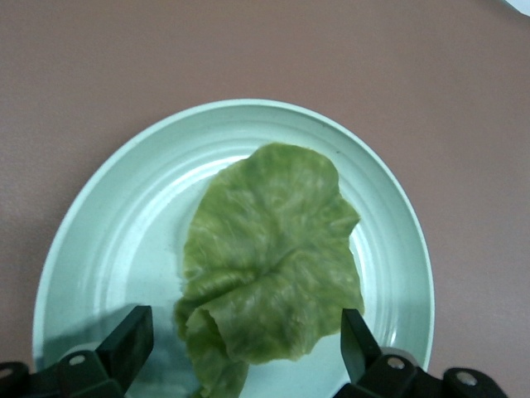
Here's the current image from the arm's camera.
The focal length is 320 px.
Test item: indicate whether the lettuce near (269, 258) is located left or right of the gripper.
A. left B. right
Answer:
B
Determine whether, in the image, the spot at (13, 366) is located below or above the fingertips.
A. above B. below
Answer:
B
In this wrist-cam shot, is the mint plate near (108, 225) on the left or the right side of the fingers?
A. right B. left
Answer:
B
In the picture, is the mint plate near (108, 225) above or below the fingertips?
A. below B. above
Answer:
B
